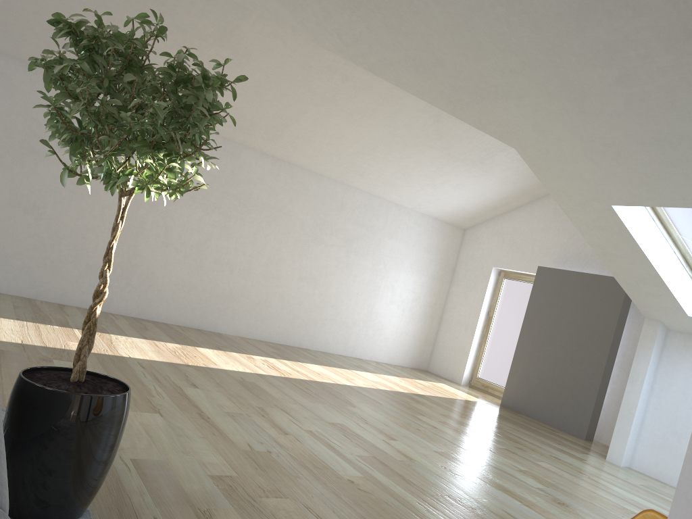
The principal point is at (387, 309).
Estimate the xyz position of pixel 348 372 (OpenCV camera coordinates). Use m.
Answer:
(-0.56, 0.89, 8.53)

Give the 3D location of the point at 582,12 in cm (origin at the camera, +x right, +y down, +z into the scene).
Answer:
(119, -181, 365)

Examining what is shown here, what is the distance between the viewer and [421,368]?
11.3m

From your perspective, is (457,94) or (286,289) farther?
(286,289)

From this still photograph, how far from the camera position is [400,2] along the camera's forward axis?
451 centimetres

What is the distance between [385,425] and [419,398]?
2195 mm

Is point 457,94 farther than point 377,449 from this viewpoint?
Yes

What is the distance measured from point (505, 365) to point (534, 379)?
4.00 feet

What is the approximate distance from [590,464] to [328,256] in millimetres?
5252

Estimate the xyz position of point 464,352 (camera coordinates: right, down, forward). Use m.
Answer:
(1.37, 0.77, 10.70)

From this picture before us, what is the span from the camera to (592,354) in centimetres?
823

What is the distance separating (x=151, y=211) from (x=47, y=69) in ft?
21.2

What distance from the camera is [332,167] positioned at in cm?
925

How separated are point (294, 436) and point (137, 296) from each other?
4791 mm

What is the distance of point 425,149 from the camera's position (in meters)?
8.65

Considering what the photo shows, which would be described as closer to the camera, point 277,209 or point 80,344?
point 80,344

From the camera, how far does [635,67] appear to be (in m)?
3.79

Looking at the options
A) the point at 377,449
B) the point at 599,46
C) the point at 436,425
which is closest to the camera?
the point at 599,46

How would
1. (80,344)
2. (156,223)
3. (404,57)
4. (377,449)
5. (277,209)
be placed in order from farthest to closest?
1. (277,209)
2. (156,223)
3. (404,57)
4. (377,449)
5. (80,344)

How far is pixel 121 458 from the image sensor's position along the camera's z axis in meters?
3.20

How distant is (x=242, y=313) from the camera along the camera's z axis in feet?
30.1

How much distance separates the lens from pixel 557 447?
702 centimetres

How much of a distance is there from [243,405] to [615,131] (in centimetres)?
363
